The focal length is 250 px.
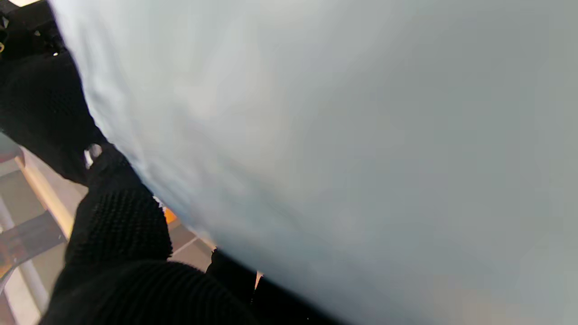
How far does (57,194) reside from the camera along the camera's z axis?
565 mm

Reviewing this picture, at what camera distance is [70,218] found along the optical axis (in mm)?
519

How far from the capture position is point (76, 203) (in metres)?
0.547

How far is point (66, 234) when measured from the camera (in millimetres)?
489

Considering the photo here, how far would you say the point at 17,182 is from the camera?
585 mm

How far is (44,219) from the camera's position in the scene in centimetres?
51.2

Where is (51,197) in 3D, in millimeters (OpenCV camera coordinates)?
(-528, 63, 556)

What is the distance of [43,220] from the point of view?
512 mm

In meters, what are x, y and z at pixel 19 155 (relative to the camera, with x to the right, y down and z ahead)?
(-0.714, -0.042, 0.657)

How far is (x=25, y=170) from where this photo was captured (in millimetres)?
617

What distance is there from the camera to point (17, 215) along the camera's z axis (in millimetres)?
515
